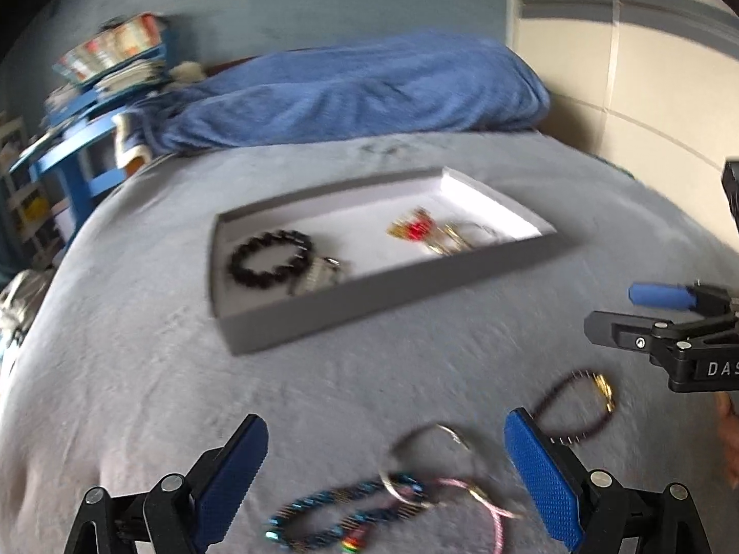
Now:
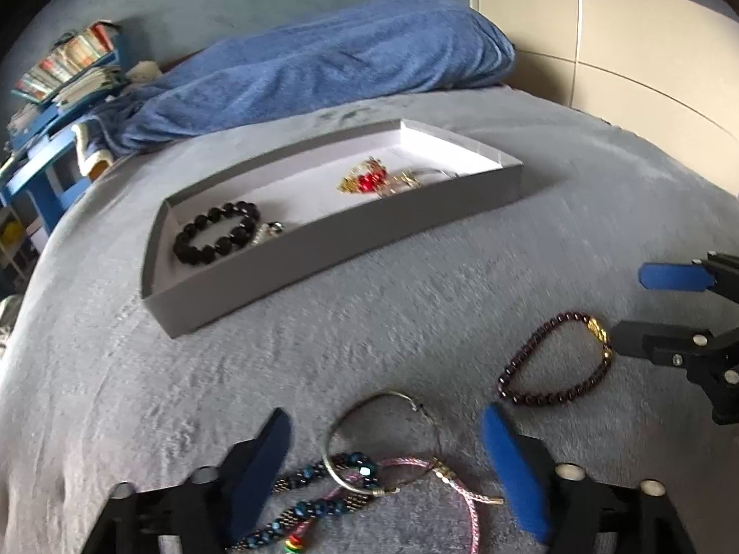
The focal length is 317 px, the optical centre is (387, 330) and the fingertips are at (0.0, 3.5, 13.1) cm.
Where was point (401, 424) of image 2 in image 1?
[444, 452]
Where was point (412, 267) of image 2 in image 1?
[455, 319]
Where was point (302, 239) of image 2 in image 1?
[363, 287]
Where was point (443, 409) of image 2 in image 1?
[478, 442]
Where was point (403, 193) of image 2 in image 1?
[452, 251]
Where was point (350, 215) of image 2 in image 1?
[406, 271]
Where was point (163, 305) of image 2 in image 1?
[233, 328]
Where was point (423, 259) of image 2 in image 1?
[465, 313]
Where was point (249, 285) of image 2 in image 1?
[311, 319]
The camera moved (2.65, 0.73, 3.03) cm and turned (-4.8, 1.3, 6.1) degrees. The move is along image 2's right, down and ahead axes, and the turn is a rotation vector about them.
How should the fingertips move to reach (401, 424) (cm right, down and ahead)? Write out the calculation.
Match in image 1: (444, 452)
Lens distortion: too large to triangulate
Depth ≈ 13.0 cm
Right of the camera = (x - centre x) × depth / focal length = (401 - 387) × 13.0 / 317 = 0.6 cm
Down from the camera = (y - centre y) × depth / focal length = (424 - 330) × 13.0 / 317 = 3.9 cm
Offset = (right, down, depth) - fingertips = (0.6, 3.9, 13.0) - (0.0, 3.5, 13.1) = (0.6, 0.4, -0.1) cm
Between the fingers? yes
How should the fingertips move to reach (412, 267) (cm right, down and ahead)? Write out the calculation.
Match in image 1: (455, 319)
Lens distortion: small
Corrected for the turn = (455, 319) rotated by (4.8, -1.3, -6.1) degrees = (445, 286)
Shift in x = 445 - 412 = 33 px
Pixels from centre = 445 - 387 = 58 px
Depth = (focal length × move right - pixels from centre × move ahead) / shift = (317 × 2.65 - 58 × 3.03) / 33 = (840.05 - 175.74) / 33 = 664.31 / 33 = 20.1 cm
Right of the camera = (x - centre x) × depth / focal length = (412 - 387) × 20.1 / 317 = 1.6 cm
Down from the camera = (y - centre y) × depth / focal length = (267 - 330) × 20.1 / 317 = -4.0 cm
Offset = (right, down, depth) - fingertips = (1.6, -4.0, 20.1) - (0.0, 3.5, 13.1) = (1.6, -7.5, 7.0) cm
Between the fingers? no
